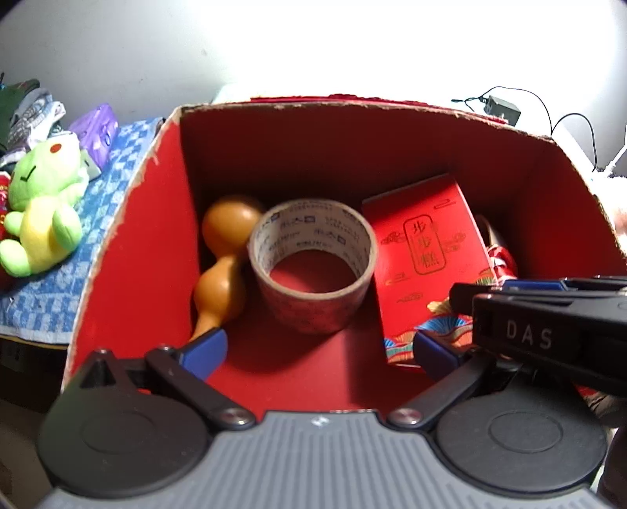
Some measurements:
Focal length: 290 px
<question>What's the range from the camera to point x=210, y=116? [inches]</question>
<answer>Its depth is about 6.0 inches.</answer>
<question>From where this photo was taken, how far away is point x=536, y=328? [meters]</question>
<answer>0.069 meters, roughly.</answer>
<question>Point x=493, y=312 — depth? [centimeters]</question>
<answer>It's roughly 8.9 centimeters from the lens.</answer>
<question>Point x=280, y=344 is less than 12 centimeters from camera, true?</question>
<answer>No.</answer>
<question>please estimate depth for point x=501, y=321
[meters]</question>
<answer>0.085 meters.</answer>
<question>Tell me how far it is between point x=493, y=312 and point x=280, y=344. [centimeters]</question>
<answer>That's roughly 14.2 centimeters.</answer>
